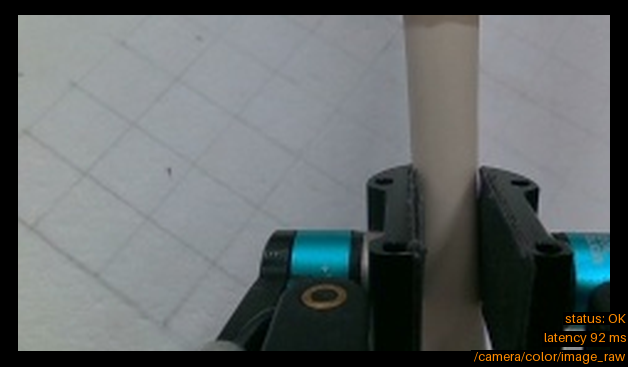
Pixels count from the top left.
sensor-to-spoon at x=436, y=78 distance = 0.091 m.
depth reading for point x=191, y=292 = 0.150 m.
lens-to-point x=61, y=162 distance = 0.168 m.
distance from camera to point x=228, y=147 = 0.167 m.
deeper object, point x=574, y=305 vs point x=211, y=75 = Point x=211, y=75.
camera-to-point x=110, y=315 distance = 0.149 m.
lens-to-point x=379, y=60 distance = 0.176 m.
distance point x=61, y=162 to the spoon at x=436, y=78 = 0.122 m.
